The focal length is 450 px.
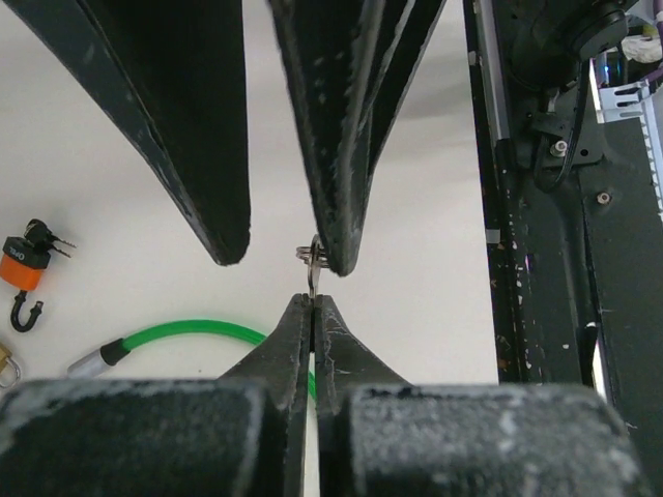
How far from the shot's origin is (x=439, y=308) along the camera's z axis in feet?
1.276

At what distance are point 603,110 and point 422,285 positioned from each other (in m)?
0.222

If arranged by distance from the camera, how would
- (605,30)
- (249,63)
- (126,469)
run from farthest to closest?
(249,63) > (605,30) > (126,469)

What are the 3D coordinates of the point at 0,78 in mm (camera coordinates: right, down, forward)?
(-392, -202, 512)

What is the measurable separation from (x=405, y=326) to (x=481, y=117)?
209mm

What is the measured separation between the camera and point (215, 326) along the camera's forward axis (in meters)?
0.407

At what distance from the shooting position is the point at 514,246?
38.6 cm

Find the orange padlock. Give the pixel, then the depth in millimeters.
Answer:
[23, 271], 433 millimeters

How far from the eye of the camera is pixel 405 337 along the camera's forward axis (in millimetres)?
388

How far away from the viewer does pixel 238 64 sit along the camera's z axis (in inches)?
4.54

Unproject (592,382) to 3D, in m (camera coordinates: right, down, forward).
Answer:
(0.207, 0.107, 0.357)

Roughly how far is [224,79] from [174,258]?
35.4 centimetres

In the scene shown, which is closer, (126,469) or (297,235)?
(126,469)

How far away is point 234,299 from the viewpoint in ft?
1.366

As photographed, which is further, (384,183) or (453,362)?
(384,183)

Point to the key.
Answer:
(313, 278)

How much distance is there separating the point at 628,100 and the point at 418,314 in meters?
0.264

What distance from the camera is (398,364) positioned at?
1.262ft

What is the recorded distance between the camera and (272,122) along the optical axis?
44.5 cm
